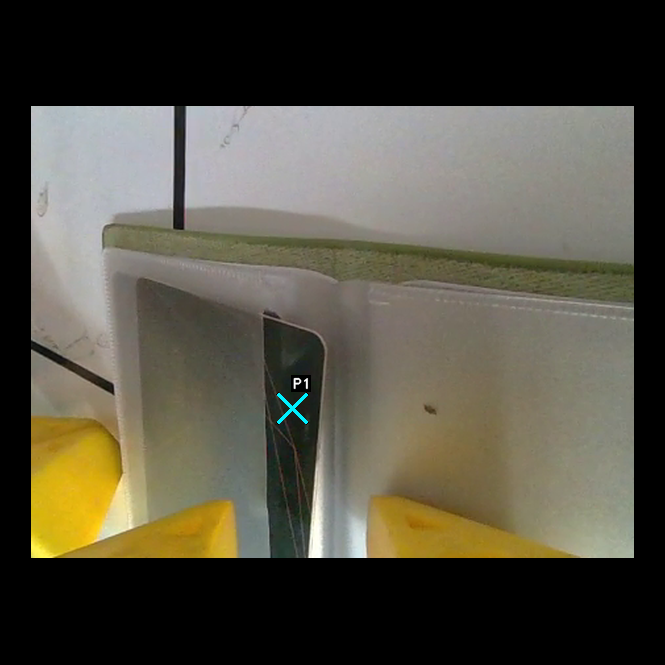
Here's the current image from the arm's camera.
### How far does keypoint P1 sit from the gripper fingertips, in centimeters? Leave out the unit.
2.1

